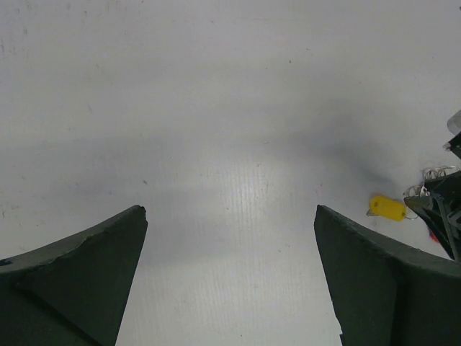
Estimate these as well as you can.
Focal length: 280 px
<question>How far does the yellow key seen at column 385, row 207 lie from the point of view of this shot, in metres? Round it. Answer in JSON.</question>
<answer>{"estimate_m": 0.33}</answer>
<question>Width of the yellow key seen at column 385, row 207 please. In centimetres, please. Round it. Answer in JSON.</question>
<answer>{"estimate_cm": 2}</answer>
